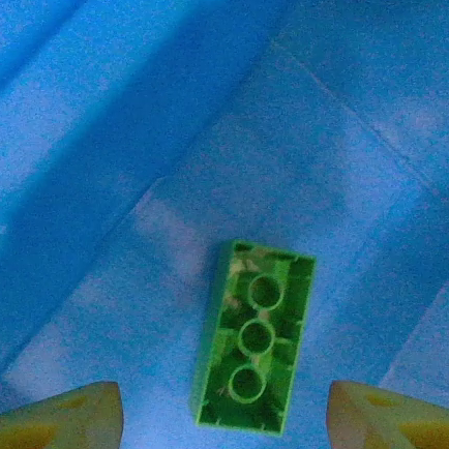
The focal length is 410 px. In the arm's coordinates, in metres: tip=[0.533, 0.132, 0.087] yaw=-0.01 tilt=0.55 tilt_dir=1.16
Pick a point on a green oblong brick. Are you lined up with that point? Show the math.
Green oblong brick: pixel (253, 334)
Going straight down, the gripper lands at: (185, 348)
Gap right in the picture ≈ 0.023 m
Gap up in the picture ≈ 0.006 m
Picture right, in the arm's axes = (cos(yaw), sin(yaw)) = (cos(-0.01), sin(-0.01)) = (1.000, -0.010)
Picture up, in the arm's axes = (-sin(yaw), cos(yaw)) = (0.010, 1.000)
Move = gap right × picture right + gap up × picture up = 0.023 × (1.000, -0.010) + 0.006 × (0.010, 1.000) = (0.023, 0.006) m
New position = tip + move = (0.533, 0.132) + (0.023, 0.006) = (0.556, 0.138) m
Length of the move = √(0.023² + 0.006²) = 0.024 m
Lined up (within 0.02 m)? 0.024 ≥ 0.02, so no
